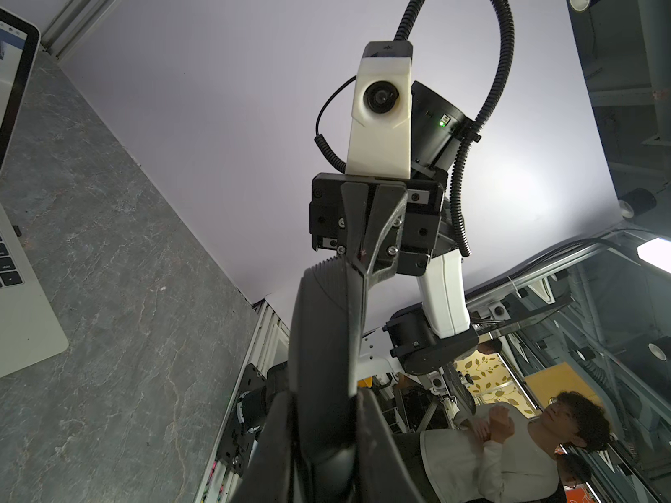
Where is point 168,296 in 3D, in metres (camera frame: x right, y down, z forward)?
(-0.327, 0.081, 0.531)

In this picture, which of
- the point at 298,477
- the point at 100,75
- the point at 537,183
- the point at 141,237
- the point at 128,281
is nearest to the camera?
the point at 298,477

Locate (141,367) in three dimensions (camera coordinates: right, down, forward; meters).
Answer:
(-0.305, 0.170, 0.425)

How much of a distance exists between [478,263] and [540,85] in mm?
406

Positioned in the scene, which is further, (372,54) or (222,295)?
(222,295)

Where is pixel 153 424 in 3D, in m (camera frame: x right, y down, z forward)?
(-0.271, 0.240, 0.403)

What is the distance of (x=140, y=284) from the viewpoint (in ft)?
1.596

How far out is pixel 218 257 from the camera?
2.439ft

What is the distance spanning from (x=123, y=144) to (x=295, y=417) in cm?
78.4

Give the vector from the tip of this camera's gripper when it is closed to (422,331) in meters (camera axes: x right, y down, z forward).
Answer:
(0.143, 0.069, 0.366)

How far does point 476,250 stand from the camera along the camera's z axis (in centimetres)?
78.5

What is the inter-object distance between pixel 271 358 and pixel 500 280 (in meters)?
0.657

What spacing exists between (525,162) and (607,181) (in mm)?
221

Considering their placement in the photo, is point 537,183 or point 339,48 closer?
point 339,48

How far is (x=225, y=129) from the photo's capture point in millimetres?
639

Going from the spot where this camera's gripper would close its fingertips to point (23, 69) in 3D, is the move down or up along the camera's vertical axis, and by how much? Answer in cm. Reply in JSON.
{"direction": "up", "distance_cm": 24.4}

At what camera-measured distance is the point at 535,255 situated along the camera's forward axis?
2.640 ft

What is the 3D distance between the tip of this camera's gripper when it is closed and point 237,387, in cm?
57.5

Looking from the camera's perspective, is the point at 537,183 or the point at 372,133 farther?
the point at 537,183

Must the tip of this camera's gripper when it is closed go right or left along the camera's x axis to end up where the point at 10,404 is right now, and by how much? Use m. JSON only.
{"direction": "left", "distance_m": 0.342}

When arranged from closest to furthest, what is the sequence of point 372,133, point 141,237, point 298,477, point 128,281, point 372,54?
point 298,477 < point 372,54 < point 372,133 < point 128,281 < point 141,237

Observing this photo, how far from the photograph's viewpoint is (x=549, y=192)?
73.8cm

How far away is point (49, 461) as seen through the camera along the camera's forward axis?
290 millimetres

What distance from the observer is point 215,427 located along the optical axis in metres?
0.498

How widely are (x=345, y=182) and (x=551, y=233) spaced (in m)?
0.822

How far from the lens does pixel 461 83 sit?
0.626m

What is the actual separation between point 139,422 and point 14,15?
1.567 ft
